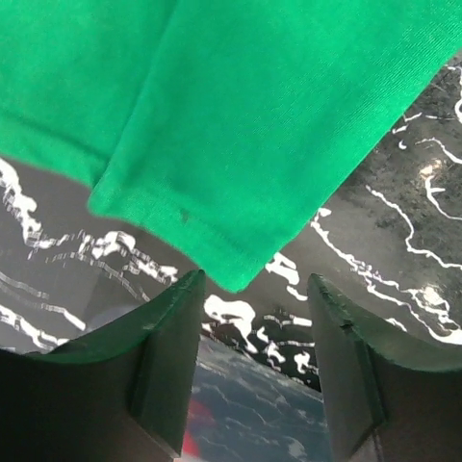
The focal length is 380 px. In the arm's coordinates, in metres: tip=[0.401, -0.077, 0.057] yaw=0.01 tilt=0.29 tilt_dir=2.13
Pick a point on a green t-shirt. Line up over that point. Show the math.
Green t-shirt: at (241, 124)
Where the gripper would land: (270, 226)
Error right in the picture ≈ -0.014 m
Error up in the picture ≈ 0.049 m
Picture right, in the arm's axes = (cos(yaw), sin(yaw)) = (cos(0.01), sin(0.01)) = (1.000, 0.010)
Picture up, in the arm's axes = (-sin(yaw), cos(yaw)) = (-0.010, 1.000)
Move = error right × picture right + error up × picture up = -0.014 × (1.000, 0.010) + 0.049 × (-0.010, 1.000) = (-0.014, 0.049) m
Target = tip + move = (0.401, -0.077) + (-0.014, 0.049) = (0.387, -0.028) m
Distance to move = √((-0.014)² + 0.049²) = 0.051 m
Lined up already (within 0.02 m)? 0.051 ≥ 0.02, so no
